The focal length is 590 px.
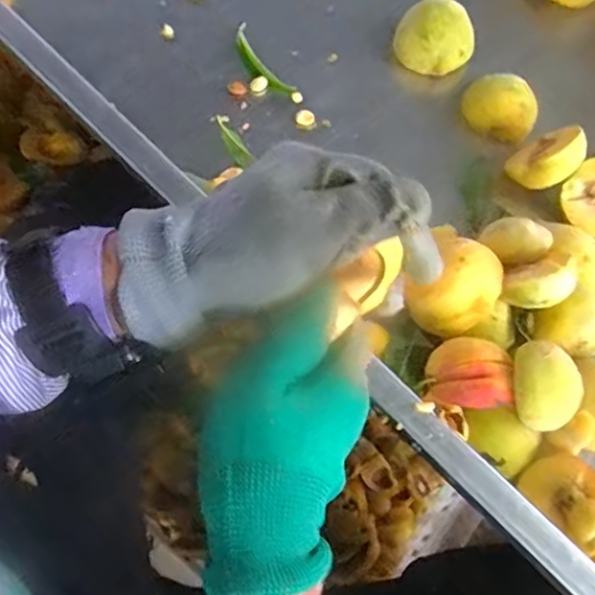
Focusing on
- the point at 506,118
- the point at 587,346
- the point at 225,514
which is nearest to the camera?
the point at 225,514

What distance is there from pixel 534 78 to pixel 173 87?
0.34 meters

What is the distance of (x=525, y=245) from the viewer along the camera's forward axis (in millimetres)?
410

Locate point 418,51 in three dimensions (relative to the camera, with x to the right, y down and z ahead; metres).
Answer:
(0.104, -0.211, 0.506)

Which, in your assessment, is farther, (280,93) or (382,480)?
(382,480)

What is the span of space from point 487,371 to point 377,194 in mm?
166

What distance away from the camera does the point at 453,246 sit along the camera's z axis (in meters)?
0.39

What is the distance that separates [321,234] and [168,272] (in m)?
0.07

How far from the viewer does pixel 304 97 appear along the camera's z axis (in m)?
0.50

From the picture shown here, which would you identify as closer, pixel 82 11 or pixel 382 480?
pixel 82 11

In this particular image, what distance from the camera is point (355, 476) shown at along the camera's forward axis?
59.0 centimetres

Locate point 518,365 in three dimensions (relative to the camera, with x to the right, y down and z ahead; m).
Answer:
(0.138, 0.042, 0.363)

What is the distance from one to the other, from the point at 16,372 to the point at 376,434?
1.481ft

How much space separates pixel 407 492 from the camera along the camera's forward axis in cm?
61.1

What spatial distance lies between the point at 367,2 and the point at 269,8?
9.3 centimetres

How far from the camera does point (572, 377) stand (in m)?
0.36

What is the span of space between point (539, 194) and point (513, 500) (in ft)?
0.84

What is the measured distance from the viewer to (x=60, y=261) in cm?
25.6

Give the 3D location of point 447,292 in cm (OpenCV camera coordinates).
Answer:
(10.0, -0.3, 38.8)

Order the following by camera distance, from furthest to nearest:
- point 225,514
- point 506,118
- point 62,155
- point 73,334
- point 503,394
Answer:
point 62,155 > point 506,118 > point 503,394 > point 73,334 > point 225,514

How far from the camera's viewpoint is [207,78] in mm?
506

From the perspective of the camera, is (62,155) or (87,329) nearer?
(87,329)

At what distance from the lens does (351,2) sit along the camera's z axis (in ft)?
1.79
